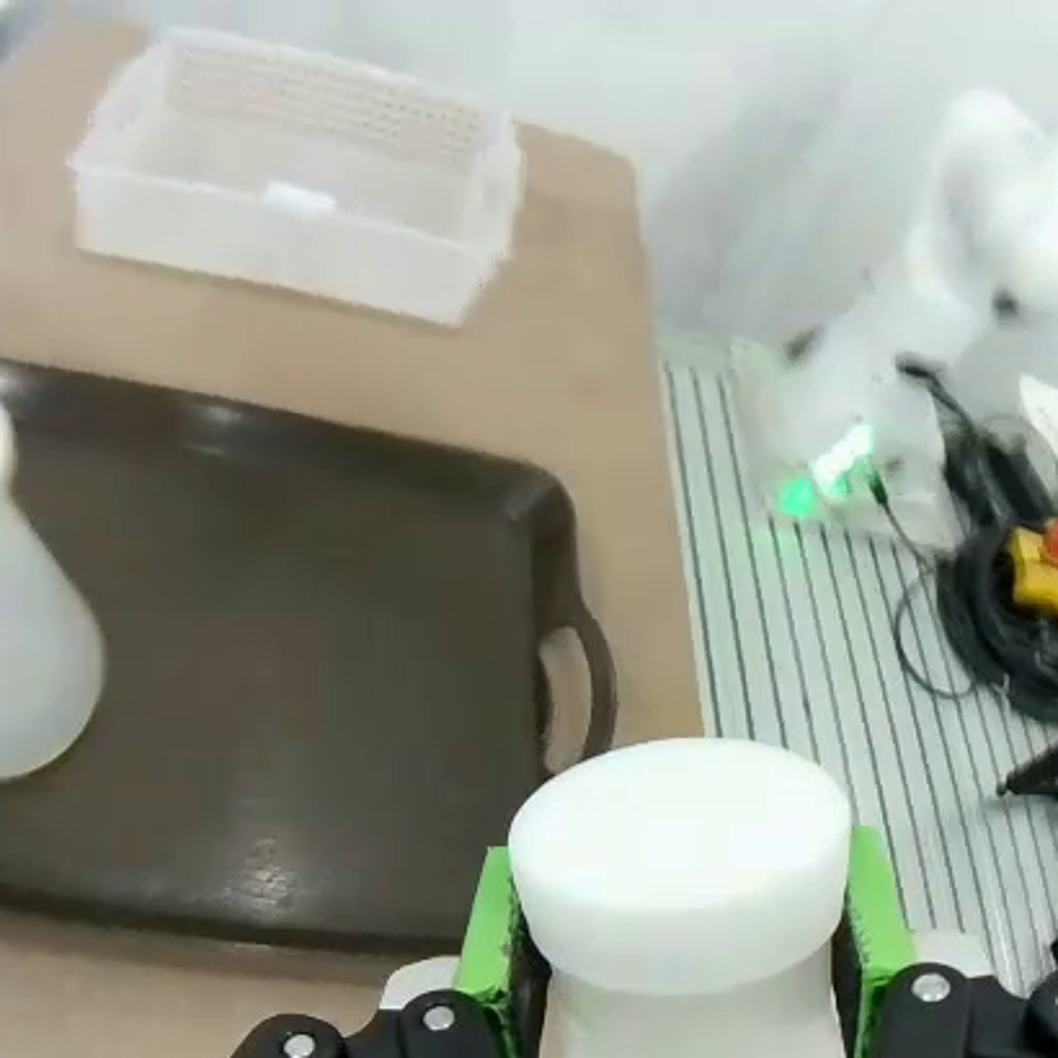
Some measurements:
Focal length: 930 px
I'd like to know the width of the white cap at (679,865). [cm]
4.6 cm.
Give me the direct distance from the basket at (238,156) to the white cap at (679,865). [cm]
69.0 cm.
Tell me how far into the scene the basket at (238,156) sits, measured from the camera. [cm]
59.6 cm.
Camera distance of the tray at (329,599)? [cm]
45.9 cm.
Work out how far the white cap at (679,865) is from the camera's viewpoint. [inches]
4.7 in.
